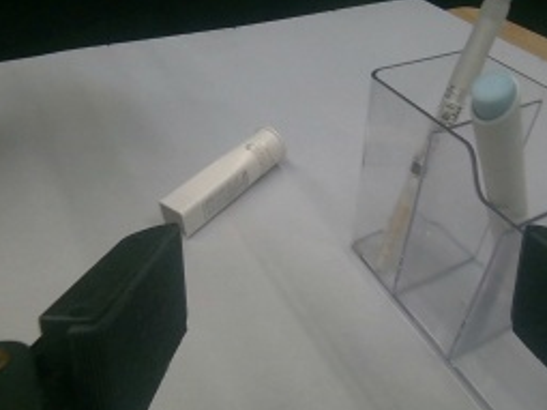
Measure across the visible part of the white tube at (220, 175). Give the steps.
Physical size ~ 2.4 cm
Edges: (211, 164), (237, 195)
Size in pixels = sqrt((237 - 211)**2 + (195 - 164)**2) = 40 px
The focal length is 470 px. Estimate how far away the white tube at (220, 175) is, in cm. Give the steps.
Distance = focal length * physical size / size in pixels = 470 * 2.4 / 40 = 28.2 cm
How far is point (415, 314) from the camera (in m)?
0.22
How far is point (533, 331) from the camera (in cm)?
8.9
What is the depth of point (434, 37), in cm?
49.5
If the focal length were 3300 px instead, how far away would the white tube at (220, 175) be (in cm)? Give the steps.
Distance = focal length * physical size / size in pixels = 3300 * 2.4 / 40 = 198.0 cm
